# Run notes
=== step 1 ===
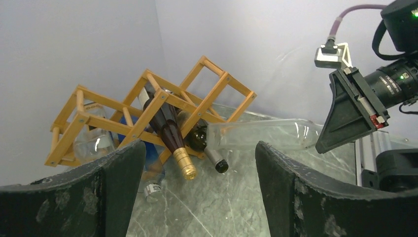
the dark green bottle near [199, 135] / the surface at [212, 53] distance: 356 mm.
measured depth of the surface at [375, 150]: 583 mm.
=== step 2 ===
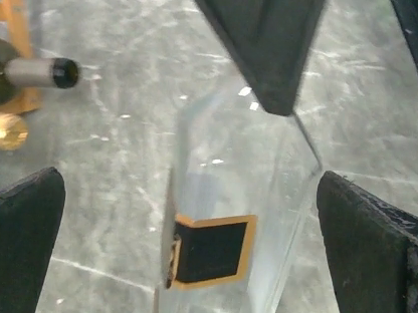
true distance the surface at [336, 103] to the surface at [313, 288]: 154 mm.
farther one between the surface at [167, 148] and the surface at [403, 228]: The surface at [167, 148].
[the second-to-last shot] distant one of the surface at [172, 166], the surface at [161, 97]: The surface at [172, 166].
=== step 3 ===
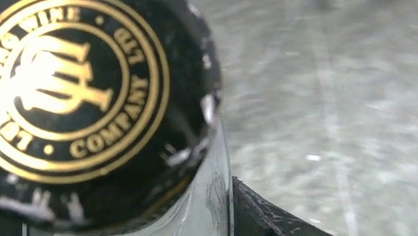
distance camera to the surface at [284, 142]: 428 mm.
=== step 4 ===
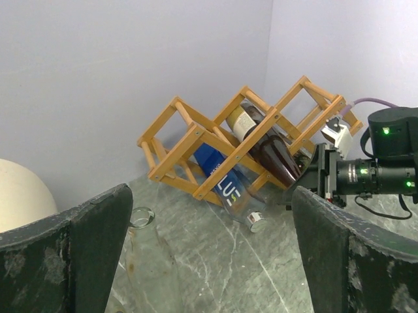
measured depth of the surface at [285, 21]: 784 mm.
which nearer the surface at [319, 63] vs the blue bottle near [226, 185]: The blue bottle near [226, 185].
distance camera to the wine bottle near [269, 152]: 548 mm.
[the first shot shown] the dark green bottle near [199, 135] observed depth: 526 mm.
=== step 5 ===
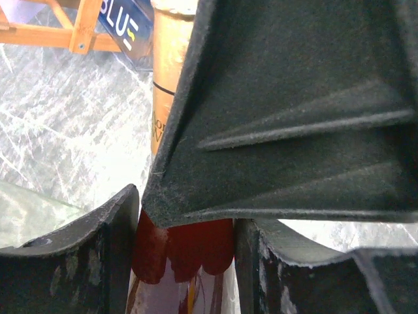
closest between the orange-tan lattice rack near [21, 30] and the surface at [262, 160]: The surface at [262, 160].
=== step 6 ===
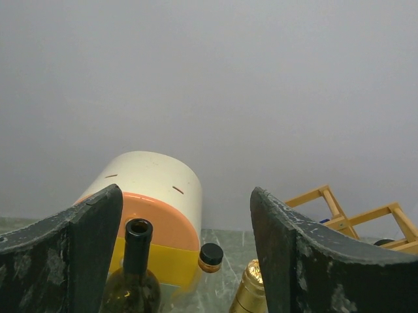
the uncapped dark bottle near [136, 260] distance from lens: 304 mm.
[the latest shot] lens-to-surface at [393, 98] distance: 695 mm.
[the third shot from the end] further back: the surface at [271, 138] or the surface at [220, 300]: The surface at [271, 138].
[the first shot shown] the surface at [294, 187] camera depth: 83 mm.
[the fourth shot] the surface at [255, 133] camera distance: 527 mm.
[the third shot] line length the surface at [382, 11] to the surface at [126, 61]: 516 mm.
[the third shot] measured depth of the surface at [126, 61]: 67 mm.
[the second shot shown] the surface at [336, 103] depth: 373 mm.
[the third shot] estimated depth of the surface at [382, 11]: 511 mm.
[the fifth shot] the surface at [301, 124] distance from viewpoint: 63 mm.
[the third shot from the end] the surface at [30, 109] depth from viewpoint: 501 mm.
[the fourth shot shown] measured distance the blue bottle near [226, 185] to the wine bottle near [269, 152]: 107 mm.
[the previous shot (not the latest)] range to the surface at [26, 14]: 475 mm.
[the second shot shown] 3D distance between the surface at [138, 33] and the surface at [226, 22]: 352 mm.
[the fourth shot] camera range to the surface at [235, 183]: 550 mm.
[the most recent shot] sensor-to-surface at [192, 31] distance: 545 mm.
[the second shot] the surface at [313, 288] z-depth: 325 mm.
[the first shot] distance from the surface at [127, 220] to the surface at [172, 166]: 469 mm.
